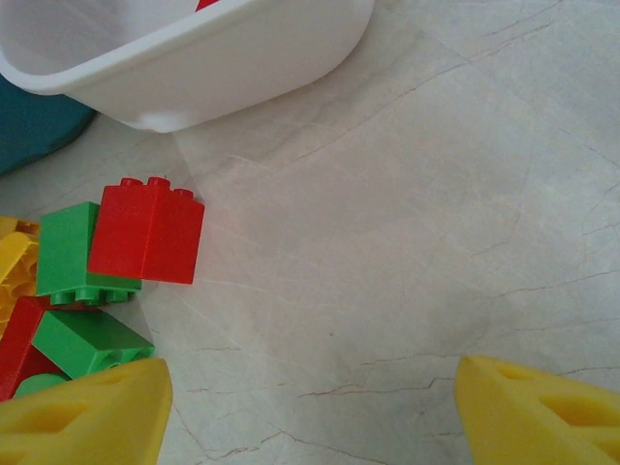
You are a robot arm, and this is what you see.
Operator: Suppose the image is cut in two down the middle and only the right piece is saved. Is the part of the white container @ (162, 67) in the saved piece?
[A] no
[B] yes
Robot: [A]
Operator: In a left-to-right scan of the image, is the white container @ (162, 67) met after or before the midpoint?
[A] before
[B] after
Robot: [A]
